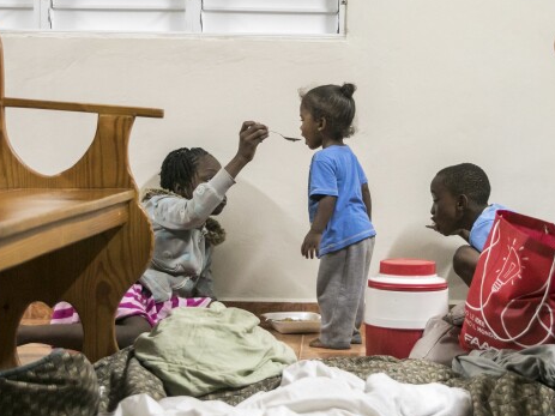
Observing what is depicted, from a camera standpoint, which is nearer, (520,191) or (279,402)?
(279,402)

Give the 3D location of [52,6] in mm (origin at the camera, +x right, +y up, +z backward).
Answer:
(-935, 838, -4060)

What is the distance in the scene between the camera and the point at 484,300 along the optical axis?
8.15 feet

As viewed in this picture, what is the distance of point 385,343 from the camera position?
311cm

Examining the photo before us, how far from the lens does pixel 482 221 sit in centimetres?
338

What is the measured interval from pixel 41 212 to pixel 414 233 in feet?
7.79

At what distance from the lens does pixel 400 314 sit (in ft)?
10.2

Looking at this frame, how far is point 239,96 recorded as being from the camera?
3956 mm

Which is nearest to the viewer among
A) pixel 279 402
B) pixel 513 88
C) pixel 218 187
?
pixel 279 402

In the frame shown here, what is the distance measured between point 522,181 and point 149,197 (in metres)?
1.50

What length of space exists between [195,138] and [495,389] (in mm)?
2123

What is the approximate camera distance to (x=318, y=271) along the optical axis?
3758 mm

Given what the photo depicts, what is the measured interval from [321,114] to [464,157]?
629 mm

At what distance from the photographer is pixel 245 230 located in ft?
13.0

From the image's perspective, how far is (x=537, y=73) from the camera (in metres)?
3.90

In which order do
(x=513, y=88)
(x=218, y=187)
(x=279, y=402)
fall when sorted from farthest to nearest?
(x=513, y=88), (x=218, y=187), (x=279, y=402)

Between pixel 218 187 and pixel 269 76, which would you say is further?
pixel 269 76

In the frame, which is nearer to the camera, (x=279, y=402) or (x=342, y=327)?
(x=279, y=402)

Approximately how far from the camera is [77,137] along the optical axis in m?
4.00

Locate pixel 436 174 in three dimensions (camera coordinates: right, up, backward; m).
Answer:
(0.64, 0.13, -3.87)

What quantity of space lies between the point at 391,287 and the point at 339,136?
874 millimetres

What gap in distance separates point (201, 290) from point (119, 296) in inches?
41.6

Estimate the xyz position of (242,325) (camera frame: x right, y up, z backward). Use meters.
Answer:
(-0.09, -0.32, -2.72)
